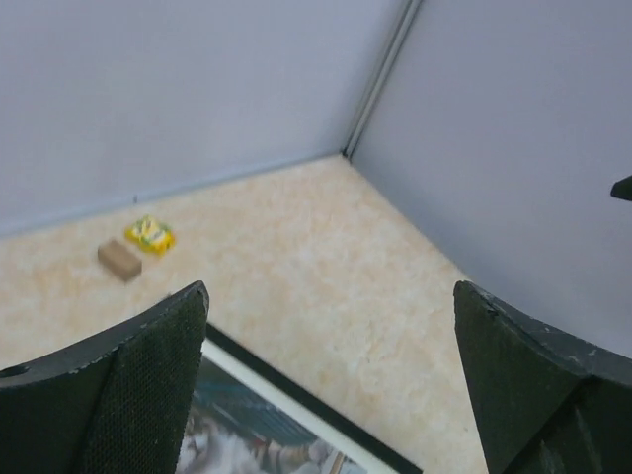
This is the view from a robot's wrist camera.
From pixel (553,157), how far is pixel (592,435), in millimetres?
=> I get 814mm.
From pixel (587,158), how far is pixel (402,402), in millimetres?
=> I get 524mm.
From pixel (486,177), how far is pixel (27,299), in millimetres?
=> I get 821mm.
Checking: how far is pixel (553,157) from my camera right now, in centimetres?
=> Approximately 76.1cm.
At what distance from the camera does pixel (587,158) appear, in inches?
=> About 28.4in.
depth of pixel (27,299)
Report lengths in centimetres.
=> Pixel (27,299) sits about 58.5cm away.
